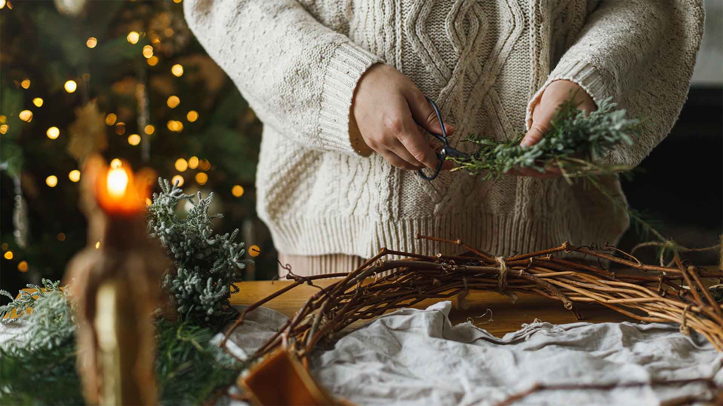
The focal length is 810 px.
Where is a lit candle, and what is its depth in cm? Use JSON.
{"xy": [116, 286], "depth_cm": 62.6}
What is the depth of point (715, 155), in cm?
232.2
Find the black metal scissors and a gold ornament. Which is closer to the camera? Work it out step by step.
Black metal scissors: pixel (444, 149), depth ~ 95.8 cm
Gold ornament: pixel (87, 132), depth ~ 175.1 cm
Depths: 95.8 < 175.1
Closer to the camera: black metal scissors
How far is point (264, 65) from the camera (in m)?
1.101
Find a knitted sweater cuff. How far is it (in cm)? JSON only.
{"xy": [342, 96], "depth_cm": 103.6}
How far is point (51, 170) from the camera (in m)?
1.848
